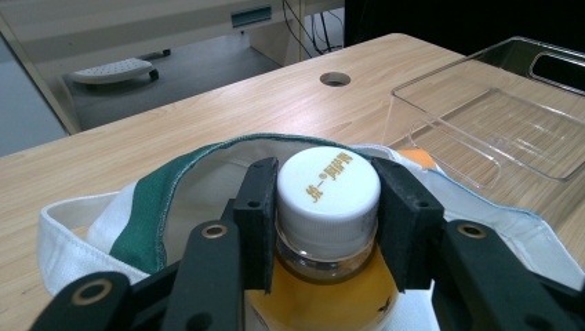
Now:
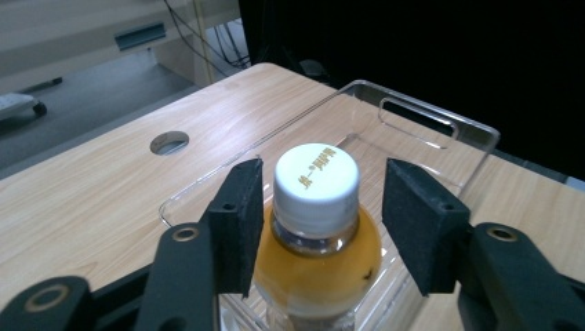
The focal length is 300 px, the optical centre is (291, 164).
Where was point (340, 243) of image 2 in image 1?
moved
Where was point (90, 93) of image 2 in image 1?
[193, 65]
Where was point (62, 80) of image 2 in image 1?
[170, 53]
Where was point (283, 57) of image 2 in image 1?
hidden
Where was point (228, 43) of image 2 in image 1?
[319, 32]
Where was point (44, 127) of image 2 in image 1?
[157, 89]
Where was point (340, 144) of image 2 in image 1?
[483, 95]
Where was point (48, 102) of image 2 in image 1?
[160, 70]
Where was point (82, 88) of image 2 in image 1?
[186, 61]
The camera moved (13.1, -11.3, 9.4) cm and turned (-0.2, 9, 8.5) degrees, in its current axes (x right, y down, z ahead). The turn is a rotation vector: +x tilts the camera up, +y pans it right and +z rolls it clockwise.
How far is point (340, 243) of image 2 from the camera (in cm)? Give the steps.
Same point in image 1: it moved, so can't triangulate
Estimated depth ~ 9.5 cm
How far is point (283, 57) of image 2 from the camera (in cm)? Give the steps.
Same point in image 1: hidden, so can't triangulate
Estimated depth ~ 143.5 cm
